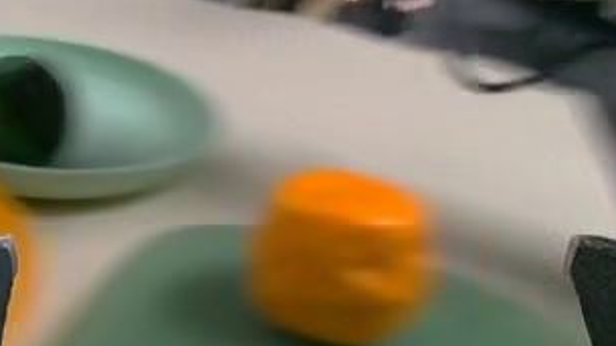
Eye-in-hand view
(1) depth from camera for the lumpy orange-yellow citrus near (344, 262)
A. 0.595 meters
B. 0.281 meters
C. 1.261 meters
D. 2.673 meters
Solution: B.
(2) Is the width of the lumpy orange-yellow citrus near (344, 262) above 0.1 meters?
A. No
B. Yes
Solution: A.
